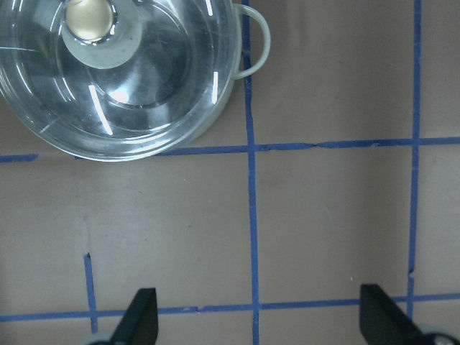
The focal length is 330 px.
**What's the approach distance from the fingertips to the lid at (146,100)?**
27.5 centimeters

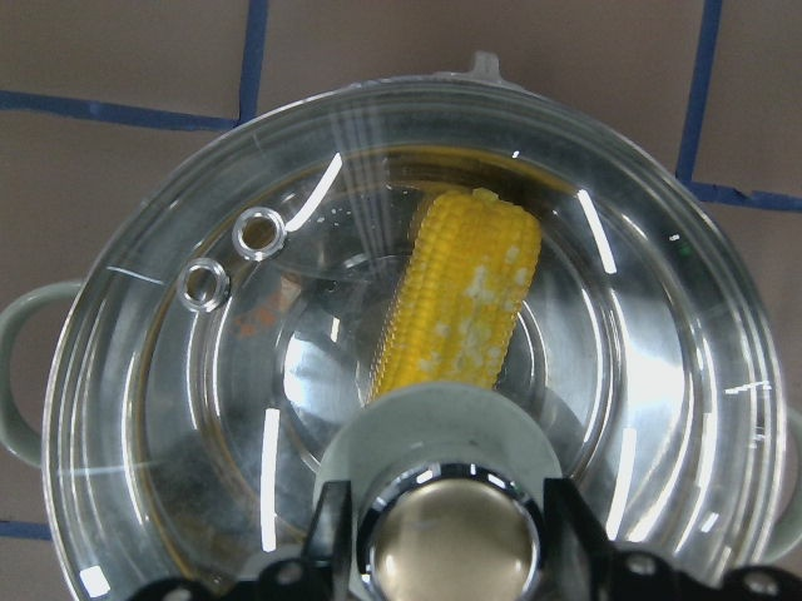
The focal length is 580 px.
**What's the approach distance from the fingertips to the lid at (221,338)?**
8.5 centimeters

